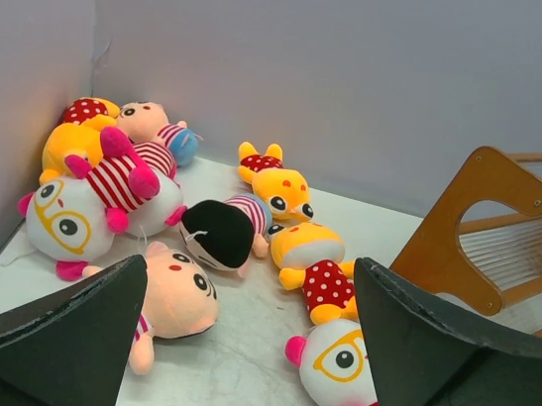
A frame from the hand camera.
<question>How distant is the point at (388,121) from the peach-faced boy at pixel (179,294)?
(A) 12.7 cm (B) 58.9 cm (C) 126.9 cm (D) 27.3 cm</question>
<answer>B</answer>
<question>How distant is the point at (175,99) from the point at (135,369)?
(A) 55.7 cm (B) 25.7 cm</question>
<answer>A</answer>
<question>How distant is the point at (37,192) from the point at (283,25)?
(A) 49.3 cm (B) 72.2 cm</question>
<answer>A</answer>
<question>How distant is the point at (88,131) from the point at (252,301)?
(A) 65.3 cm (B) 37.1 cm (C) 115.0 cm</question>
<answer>B</answer>
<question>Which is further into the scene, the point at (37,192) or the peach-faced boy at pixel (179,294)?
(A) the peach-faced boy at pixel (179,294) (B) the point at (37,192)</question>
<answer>B</answer>
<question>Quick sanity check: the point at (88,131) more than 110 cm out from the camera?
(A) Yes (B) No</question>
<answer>B</answer>
